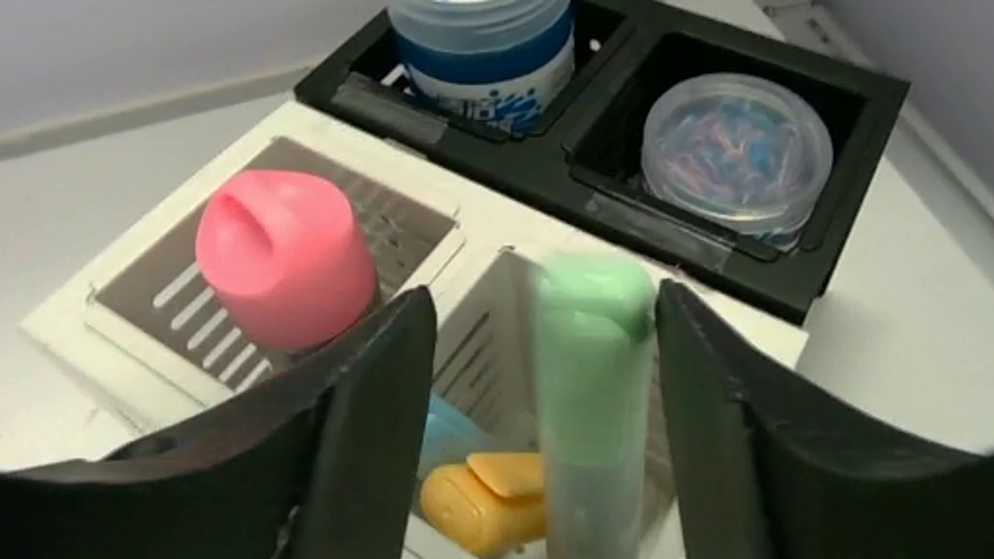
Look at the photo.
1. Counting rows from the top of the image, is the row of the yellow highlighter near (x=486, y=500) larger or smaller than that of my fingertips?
The row number is larger for the yellow highlighter near (x=486, y=500).
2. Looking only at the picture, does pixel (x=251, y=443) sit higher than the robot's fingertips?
No.
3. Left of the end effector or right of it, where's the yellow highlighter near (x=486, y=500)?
The answer is left.
